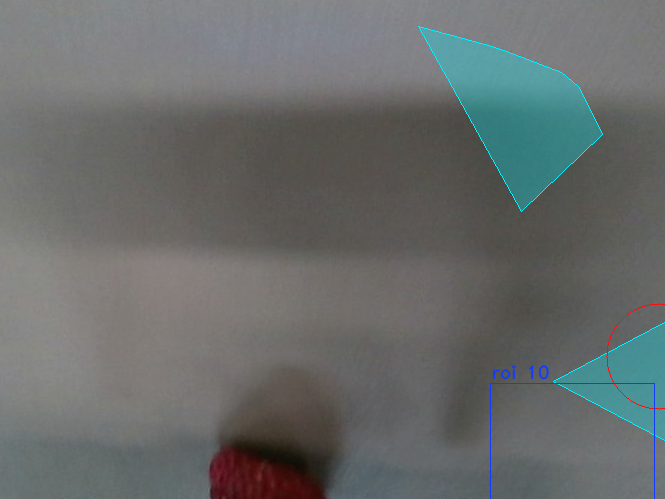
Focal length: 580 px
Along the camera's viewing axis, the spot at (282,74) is 4.5 in out.
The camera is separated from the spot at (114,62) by 4.5 in.
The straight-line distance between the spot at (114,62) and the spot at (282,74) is 1.3 in.
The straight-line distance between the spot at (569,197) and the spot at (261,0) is 2.8 in.
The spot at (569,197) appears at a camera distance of 4.8 in.
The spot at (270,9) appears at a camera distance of 4.3 in.
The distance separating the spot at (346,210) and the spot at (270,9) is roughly 1.6 in.
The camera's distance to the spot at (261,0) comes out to 4.3 in.
